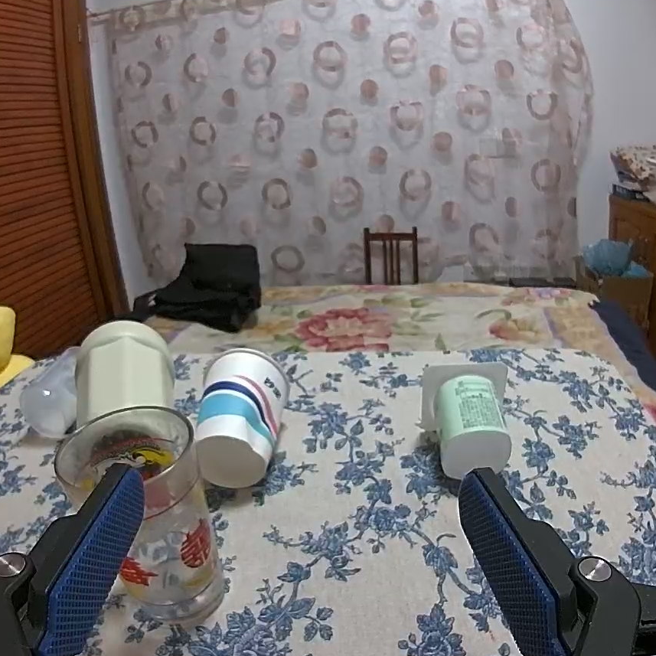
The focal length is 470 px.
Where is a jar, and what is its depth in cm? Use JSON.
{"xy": [125, 376], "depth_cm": 32.4}
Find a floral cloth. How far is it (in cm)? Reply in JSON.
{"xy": [353, 640], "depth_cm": 19.6}
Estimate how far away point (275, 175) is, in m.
2.084
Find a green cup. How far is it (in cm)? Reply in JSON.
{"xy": [471, 422], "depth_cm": 27.6}
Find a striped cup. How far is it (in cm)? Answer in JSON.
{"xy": [242, 422], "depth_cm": 30.0}
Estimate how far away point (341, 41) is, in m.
1.780
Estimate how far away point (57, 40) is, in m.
1.060
